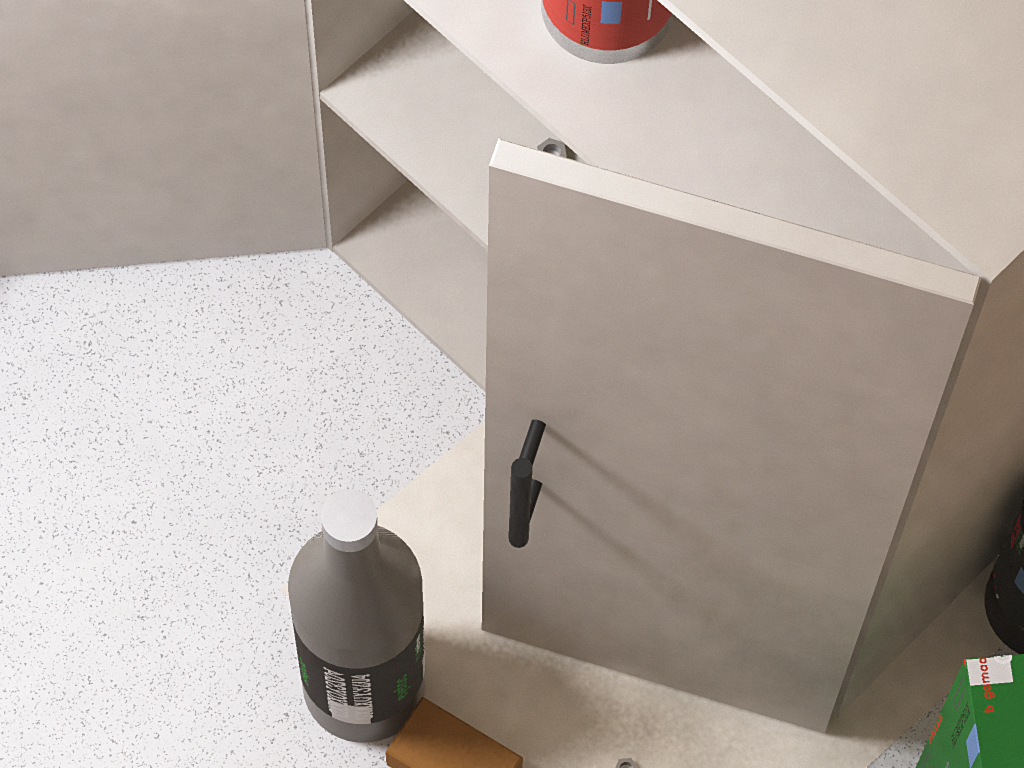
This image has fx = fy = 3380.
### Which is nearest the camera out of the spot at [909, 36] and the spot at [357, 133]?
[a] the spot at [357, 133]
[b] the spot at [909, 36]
b

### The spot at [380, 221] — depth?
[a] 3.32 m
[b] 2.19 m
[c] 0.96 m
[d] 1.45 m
b

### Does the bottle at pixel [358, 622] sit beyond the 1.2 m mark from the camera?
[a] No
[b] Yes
b

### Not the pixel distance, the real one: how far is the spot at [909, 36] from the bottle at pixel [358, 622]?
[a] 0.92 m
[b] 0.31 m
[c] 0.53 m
c

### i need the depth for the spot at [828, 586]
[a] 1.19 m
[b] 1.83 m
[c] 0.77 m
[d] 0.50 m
b

